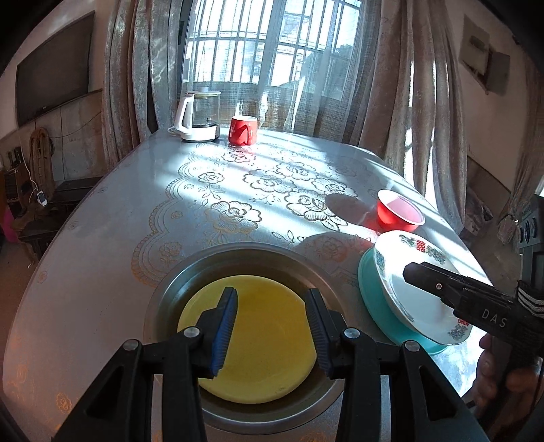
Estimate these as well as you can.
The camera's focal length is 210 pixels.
Work out whether the spot at pixel (148, 235) or the spot at pixel (123, 132) is the more distant one. Return JSON. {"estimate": "spot at pixel (123, 132)"}
Work out whether the spot at pixel (264, 344) or the spot at pixel (299, 201) is the more distant one. Return JSON. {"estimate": "spot at pixel (299, 201)"}
Work out whether the spot at pixel (379, 142) or the spot at pixel (129, 332) is the more distant one. Return JSON. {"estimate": "spot at pixel (379, 142)"}
Can you tell how far the spot at pixel (284, 192) is from the camera in centimeters? Return JSON. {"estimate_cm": 41.6}
How far would I have to move to get from the spot at pixel (299, 201) to the spot at pixel (123, 132) in a straight line in centimeters? Return JSON. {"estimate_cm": 112.2}
Could you tell me how far apart the spot at pixel (284, 192) and the spot at pixel (264, 344) really are in centimeters? Return JSON. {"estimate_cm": 31.1}
